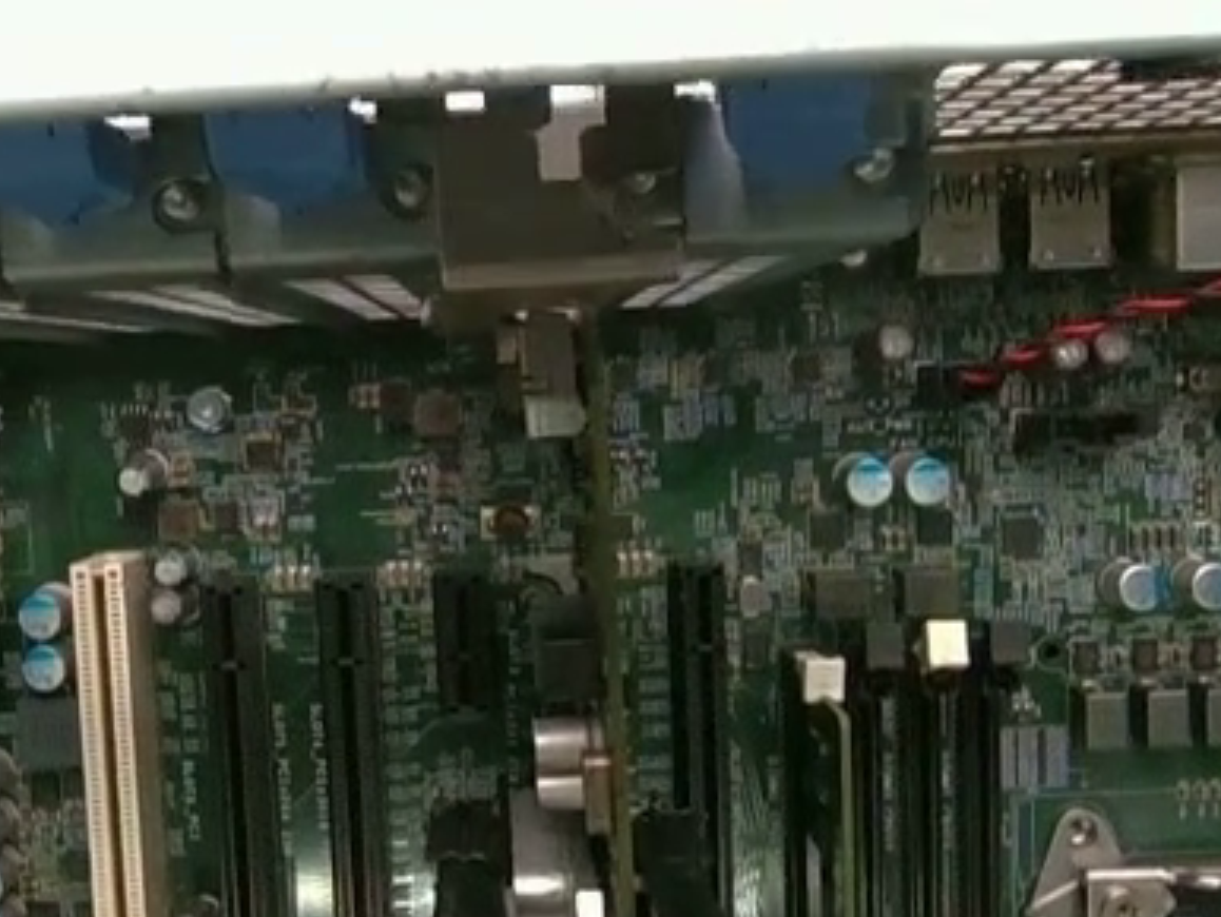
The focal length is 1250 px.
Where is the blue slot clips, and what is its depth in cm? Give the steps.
Location: (248, 169)
Edges: (213, 166), (361, 152)
Size in pixels = sqrt((361 - 213)^2 + (166 - 152)^2) = 149 px
Real size ≈ 1.2 cm
Distance from the camera = focal length * real size / size in pixels = 1250 * 1.2 / 149 = 10.1 cm
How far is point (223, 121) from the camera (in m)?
0.094
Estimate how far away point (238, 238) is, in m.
0.110
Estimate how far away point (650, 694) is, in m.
0.220
